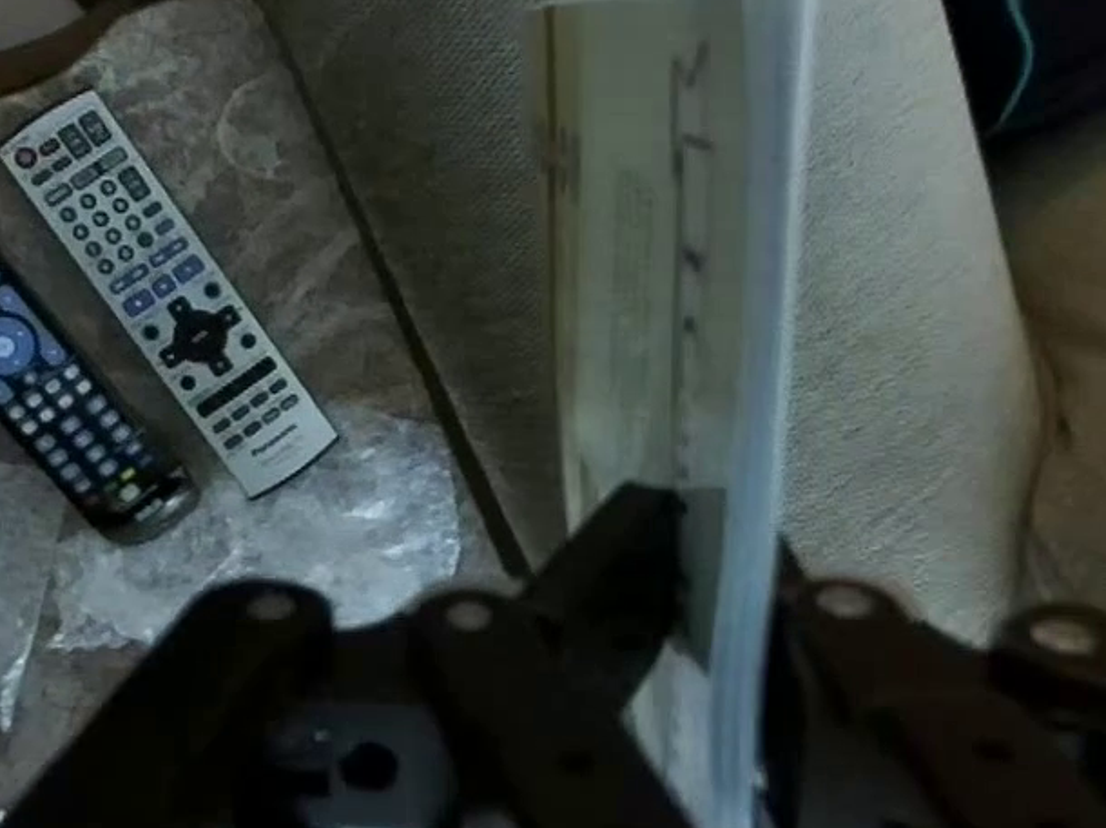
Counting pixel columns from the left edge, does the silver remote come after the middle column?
No.
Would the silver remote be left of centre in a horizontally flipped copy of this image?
No.
